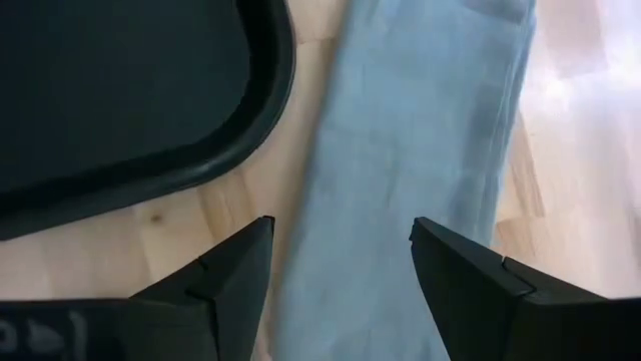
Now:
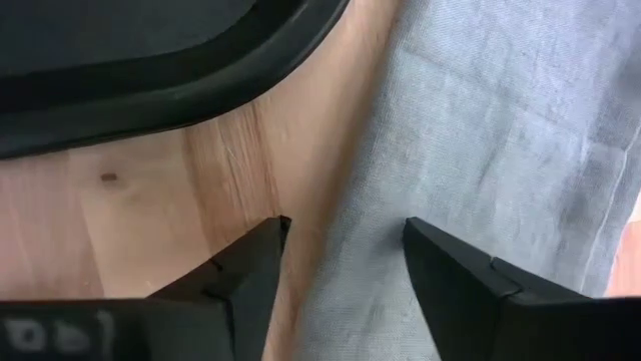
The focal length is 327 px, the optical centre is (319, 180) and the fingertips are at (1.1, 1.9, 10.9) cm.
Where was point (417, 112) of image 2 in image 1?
[339, 163]
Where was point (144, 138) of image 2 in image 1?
[176, 194]
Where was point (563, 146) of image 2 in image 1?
[442, 174]
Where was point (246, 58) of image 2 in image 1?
[233, 146]
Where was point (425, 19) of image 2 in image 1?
[335, 109]
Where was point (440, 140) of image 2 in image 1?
[358, 181]
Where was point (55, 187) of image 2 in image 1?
[125, 226]
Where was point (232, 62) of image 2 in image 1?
[225, 149]
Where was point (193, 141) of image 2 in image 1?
[205, 194]
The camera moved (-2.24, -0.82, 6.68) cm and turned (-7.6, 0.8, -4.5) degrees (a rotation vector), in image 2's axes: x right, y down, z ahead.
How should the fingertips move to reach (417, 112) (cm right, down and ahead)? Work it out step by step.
In image 1: (339, 163)
Lens distortion: small
Without the rotation = (339, 163) rotated by (7.6, -0.8, 4.5) degrees = (338, 121)
Parallax in x = 338 - 417 = -79 px
Pixels from centre = 338 - 319 = 19 px
Depth = (focal length * move right - pixels from centre * move ahead) / parallax = (327 * (-2.24) - 19 * 6.68) / (-79) = (-732.48 - 126.92) / (-79) = -859.4 / (-79) = 10.9 cm
Right of the camera = (x - centre x) * depth / focal length = (417 - 319) * 10.9 / 327 = 3.3 cm
Down from the camera = (y - centre y) * depth / focal length = (112 - 180) * 10.9 / 327 = -2.3 cm
Offset = (right, down, depth) - fingertips = (3.3, -2.3, 10.9) - (1.1, 1.9, 10.9) = (2.2, -4.2, 0.0) cm
Between the fingers? no
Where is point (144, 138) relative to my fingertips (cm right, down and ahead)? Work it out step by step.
In image 1: (176, 194)
Lens distortion: small
Without the rotation = (176, 194) rotated by (7.6, -0.8, 4.5) degrees = (171, 139)
Parallax in x = 171 - 144 = 27 px
Pixels from centre = 171 - 319 = -148 px
Depth = (focal length * move right - pixels from centre * move ahead) / parallax = (327 * (-2.24) - (-148) * 6.68) / 27 = (-732.48 - (-988.64)) / 27 = 256.16 / 27 = 9.5 cm
Right of the camera = (x - centre x) * depth / focal length = (144 - 319) * 9.5 / 327 = -5.1 cm
Down from the camera = (y - centre y) * depth / focal length = (138 - 180) * 9.5 / 327 = -1.2 cm
Offset = (right, down, depth) - fingertips = (-5.1, -1.2, 9.5) - (1.1, 1.9, 10.9) = (-6.2, -3.1, -1.4) cm
Between the fingers? no
